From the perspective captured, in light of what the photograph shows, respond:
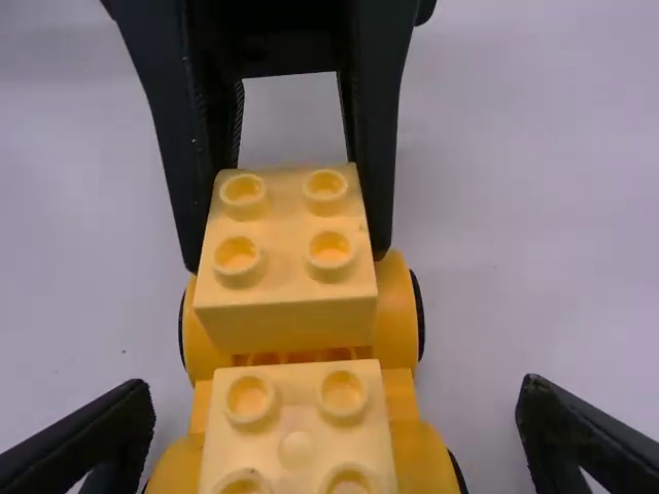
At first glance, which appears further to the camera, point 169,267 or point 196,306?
point 169,267

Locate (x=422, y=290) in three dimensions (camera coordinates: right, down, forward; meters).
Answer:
(0.031, 0.013, 0.135)

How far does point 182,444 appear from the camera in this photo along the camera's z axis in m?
0.077

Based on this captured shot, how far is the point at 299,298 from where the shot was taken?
0.240 feet

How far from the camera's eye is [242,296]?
74mm

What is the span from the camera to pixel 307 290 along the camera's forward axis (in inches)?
2.91

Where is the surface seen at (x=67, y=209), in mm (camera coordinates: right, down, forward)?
(-110, -18, 167)

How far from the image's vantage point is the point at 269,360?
0.287 feet

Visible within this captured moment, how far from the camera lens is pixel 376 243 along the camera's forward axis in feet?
0.300

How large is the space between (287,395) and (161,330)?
73mm

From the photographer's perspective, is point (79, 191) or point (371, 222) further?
point (79, 191)

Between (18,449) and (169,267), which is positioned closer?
(18,449)

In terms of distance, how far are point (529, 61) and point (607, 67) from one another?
0.140ft

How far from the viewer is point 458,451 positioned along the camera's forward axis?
0.102m

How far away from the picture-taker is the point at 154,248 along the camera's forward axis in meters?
0.151

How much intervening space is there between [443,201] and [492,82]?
0.107 metres

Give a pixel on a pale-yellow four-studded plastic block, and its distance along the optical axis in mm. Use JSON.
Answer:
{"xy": [285, 292], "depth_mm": 74}

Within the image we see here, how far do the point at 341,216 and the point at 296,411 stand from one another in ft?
0.125
